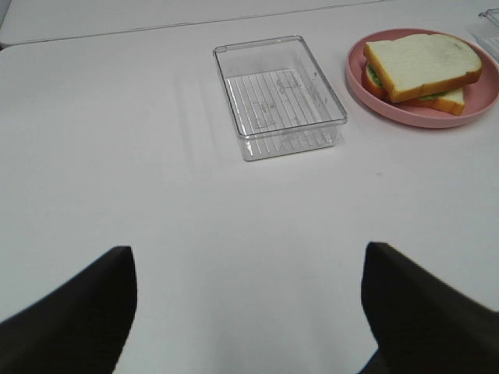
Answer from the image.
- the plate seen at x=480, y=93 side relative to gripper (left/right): Right.
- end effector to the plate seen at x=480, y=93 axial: 35 centimetres.
